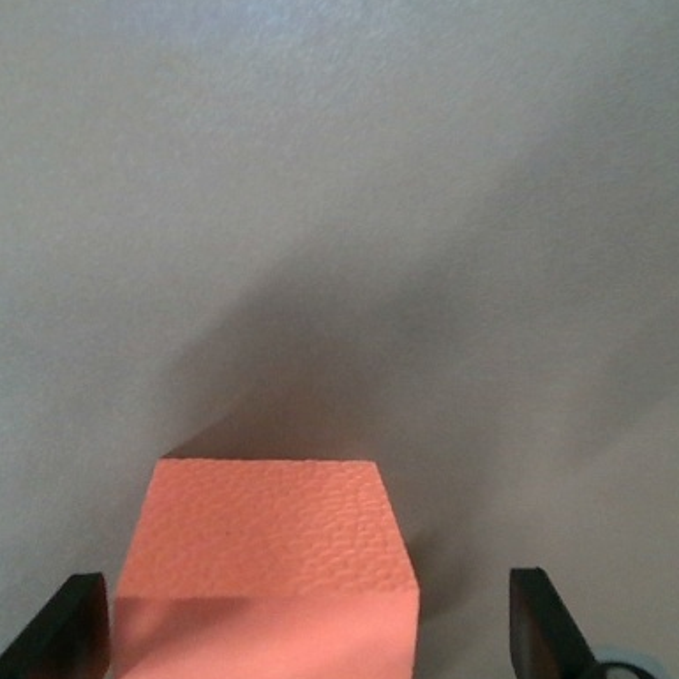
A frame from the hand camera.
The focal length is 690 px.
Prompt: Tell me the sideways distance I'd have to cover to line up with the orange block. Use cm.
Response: Left by 0.6 centimeters

